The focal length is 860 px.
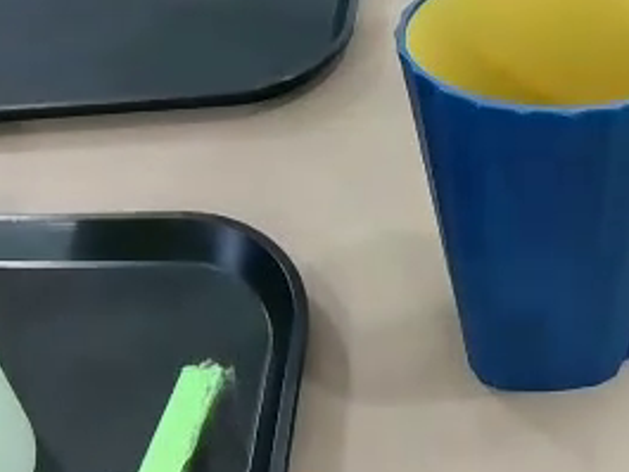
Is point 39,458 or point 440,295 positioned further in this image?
point 440,295

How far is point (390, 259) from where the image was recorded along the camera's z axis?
0.32 meters

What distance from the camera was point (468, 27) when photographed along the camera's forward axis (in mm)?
235

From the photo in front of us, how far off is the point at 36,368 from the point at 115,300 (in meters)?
0.04

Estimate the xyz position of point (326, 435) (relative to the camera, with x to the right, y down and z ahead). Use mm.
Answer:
(2, 63, 268)

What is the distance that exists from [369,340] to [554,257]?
3.79 inches

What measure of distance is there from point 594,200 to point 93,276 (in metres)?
0.21

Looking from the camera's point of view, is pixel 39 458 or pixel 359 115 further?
pixel 359 115

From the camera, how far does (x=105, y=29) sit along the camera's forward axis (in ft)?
1.58

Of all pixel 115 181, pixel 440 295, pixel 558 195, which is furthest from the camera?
pixel 115 181

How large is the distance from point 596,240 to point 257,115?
226 millimetres

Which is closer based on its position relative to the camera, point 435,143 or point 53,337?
point 435,143

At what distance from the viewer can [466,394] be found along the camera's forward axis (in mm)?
270

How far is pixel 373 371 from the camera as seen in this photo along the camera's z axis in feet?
0.93

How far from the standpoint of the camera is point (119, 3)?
50.2 centimetres

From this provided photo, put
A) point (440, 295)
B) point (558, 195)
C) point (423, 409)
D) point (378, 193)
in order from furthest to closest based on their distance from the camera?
point (378, 193) > point (440, 295) > point (423, 409) > point (558, 195)

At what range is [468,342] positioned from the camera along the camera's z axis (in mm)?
266

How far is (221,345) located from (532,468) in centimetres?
11.3

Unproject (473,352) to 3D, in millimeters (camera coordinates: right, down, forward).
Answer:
(49, 37, 267)

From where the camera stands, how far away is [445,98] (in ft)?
0.62

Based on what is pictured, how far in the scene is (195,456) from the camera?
12.2cm

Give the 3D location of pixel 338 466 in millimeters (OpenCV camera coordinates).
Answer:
(6, 71, 259)

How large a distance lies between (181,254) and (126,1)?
237 millimetres
